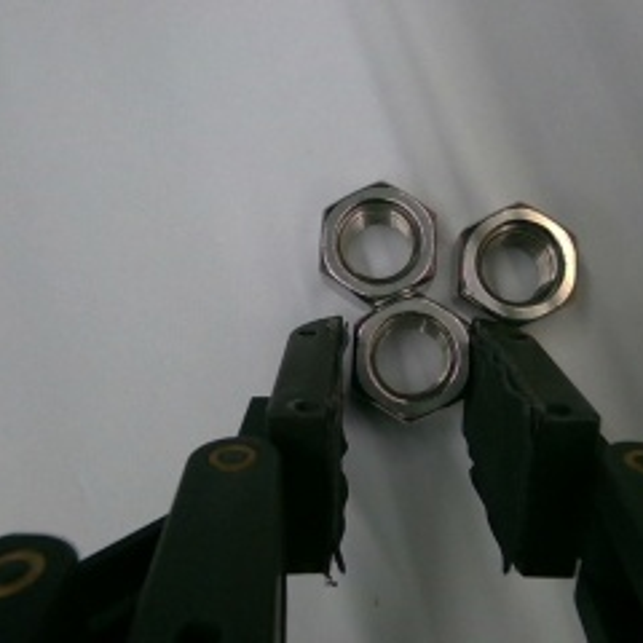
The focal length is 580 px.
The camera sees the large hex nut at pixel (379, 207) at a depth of 114 mm.
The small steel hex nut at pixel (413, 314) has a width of 18 mm.
